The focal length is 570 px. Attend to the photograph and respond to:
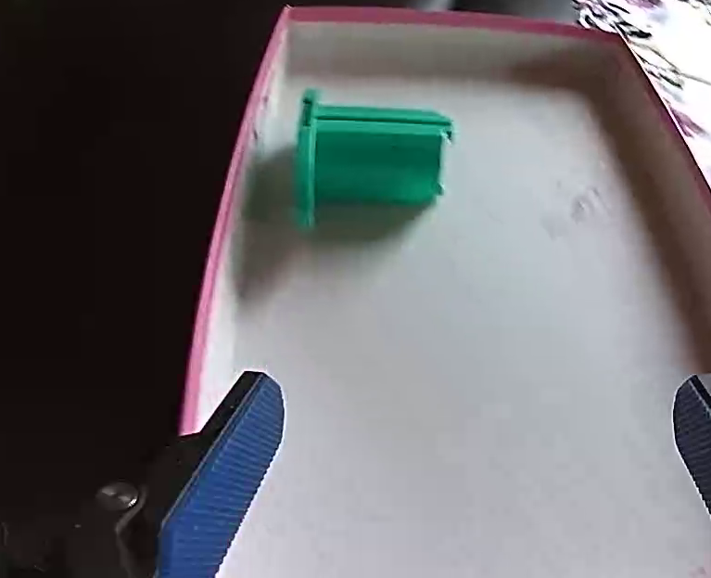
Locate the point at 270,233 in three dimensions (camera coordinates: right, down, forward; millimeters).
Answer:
(-34, -21, 224)

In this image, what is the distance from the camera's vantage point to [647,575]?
144 mm

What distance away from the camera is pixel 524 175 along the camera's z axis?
242 mm

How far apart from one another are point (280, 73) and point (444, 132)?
0.11 meters

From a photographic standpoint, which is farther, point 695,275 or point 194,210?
point 194,210

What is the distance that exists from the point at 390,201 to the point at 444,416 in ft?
0.30

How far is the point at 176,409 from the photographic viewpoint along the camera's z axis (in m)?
0.19

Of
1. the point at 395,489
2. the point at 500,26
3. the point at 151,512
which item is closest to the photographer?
the point at 151,512

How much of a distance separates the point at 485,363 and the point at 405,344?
2.8cm

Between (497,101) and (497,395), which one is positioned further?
(497,101)

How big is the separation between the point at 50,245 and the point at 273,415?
0.560 ft

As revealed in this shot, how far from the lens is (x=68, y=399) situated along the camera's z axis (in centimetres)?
19.1

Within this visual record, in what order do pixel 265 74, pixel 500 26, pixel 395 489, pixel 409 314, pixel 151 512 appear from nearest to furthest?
pixel 151 512 < pixel 395 489 < pixel 409 314 < pixel 265 74 < pixel 500 26

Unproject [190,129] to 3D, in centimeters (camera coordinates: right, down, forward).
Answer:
(-8.5, -7.7, 27.1)

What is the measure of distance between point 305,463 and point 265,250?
0.279 ft

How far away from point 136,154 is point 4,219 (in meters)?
0.08

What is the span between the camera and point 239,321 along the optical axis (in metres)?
0.20

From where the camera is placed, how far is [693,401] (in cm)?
9.3

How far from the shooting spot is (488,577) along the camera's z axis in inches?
5.90

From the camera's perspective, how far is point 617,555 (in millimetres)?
150

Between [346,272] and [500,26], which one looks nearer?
[346,272]

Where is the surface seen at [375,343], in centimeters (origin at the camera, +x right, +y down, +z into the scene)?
(0.7, 1.9, 19.6)

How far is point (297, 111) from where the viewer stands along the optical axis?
0.27m
